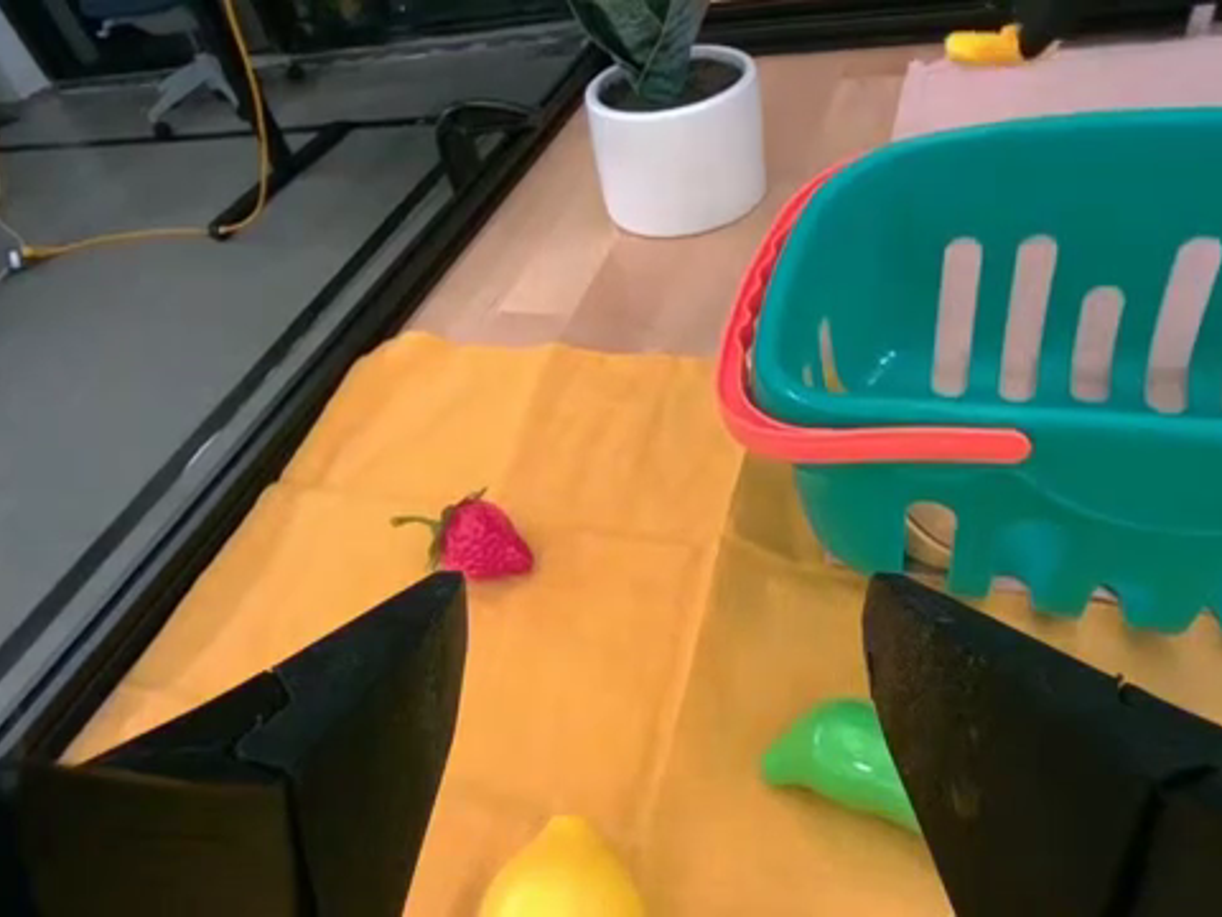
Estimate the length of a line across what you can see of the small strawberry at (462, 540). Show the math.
Physical size ≈ 2.7 cm
Edges: (452, 506), (474, 576)
Size in the image = √((474 − 452)² + (576 − 506)²) = 73 px
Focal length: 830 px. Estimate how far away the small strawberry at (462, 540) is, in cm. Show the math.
Distance = focal length × physical size ÷ size in the image = 830 × 2.7 ÷ 73 = 30.7 cm
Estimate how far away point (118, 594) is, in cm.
33.3
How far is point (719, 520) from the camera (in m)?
0.310
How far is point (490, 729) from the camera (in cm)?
27.0
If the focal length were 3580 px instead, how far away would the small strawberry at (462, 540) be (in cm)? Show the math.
Distance = focal length × physical size ÷ size in the image = 3580 × 2.7 ÷ 73 = 132.4 cm
